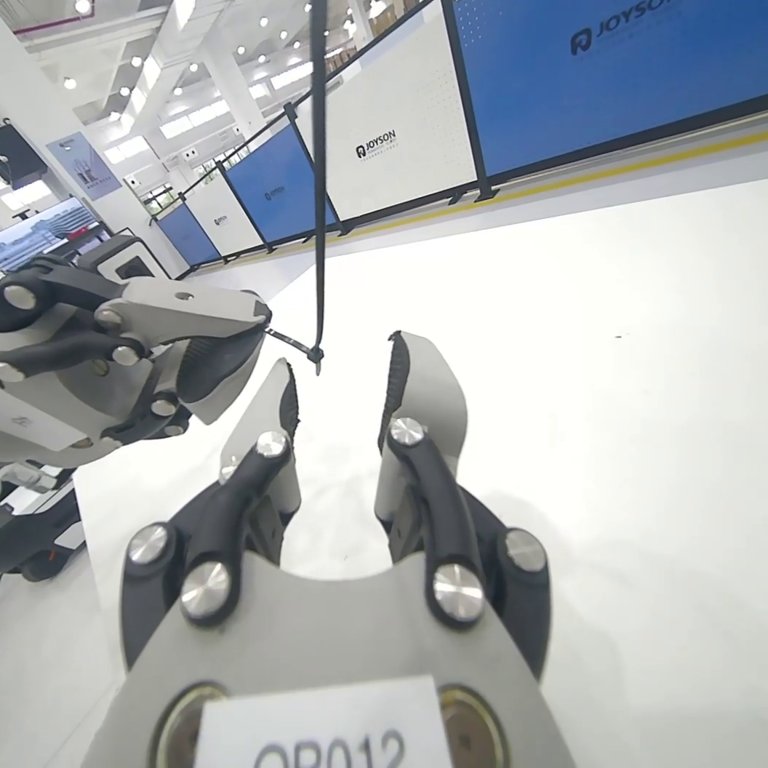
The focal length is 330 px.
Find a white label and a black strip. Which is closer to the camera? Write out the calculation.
White label: pixel (388, 724), depth: about 4.2 cm
Black strip: pixel (456, 49), depth: about 174.3 cm
Comparison: 4.2 < 174.3
Answer: white label
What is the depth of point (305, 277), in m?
0.660
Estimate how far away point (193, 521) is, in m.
0.074
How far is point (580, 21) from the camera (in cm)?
145.0
